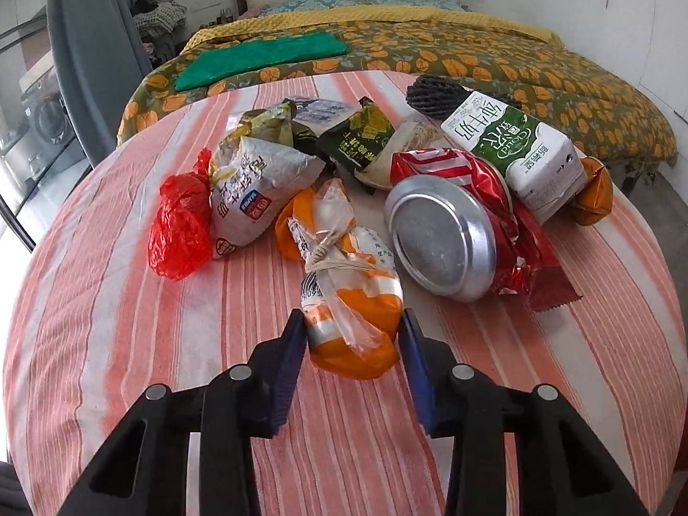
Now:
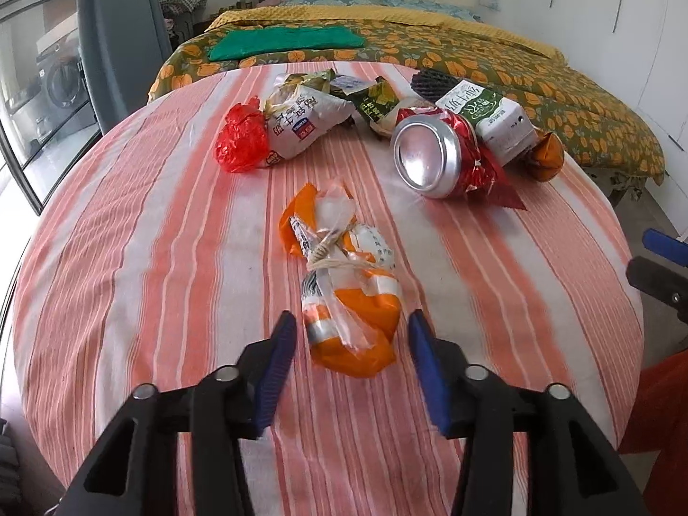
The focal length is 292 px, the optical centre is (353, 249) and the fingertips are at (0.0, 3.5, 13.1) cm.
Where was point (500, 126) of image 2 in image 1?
[542, 174]
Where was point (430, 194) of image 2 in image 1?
[450, 296]
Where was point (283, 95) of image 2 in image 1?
[226, 153]
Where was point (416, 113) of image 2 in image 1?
[418, 164]
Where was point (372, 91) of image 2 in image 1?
[355, 122]
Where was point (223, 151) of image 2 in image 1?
[155, 257]
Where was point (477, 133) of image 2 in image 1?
[510, 186]
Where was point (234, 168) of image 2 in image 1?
[174, 276]
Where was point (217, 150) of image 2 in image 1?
[149, 253]
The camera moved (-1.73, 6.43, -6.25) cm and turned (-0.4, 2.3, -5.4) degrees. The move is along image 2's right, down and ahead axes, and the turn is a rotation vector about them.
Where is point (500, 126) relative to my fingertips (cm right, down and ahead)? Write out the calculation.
Match in image 1: (542, 174)
Lens distortion: too large to triangulate
Estimated depth ≈ 19.3 cm
Right of the camera ≈ 11.6 cm
Down from the camera ≈ -9.6 cm
Offset = (right, down, depth) − fingertips = (11.6, -9.6, 19.3) − (0.0, 3.5, 13.1) = (11.6, -13.1, 6.2) cm
Is that point where the fingertips would close? no
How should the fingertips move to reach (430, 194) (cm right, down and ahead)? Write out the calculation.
Match in image 1: (450, 296)
Lens distortion: small
Corrected for the turn = (450, 296) rotated by (0.4, -2.3, 5.4) degrees = (432, 302)
Parallax in y = 302 − 194 = 108 px
Pixels from centre = 302 − 249 = 53 px
Depth = (focal length × move down − pixels from centre × move ahead) ÷ parallax = (292 × 6.43 − 53 × (-6.25)) ÷ 108 = (1877.56 − (-331.25)) ÷ 108 = 2208.81 ÷ 108 = 20.5 cm
Right of the camera ≈ 5.7 cm
Down from the camera ≈ -4.0 cm
Offset = (right, down, depth) − fingertips = (5.7, -4.0, 20.5) − (0.0, 3.5, 13.1) = (5.7, -7.5, 7.4) cm
Is that point where the fingertips would close? no
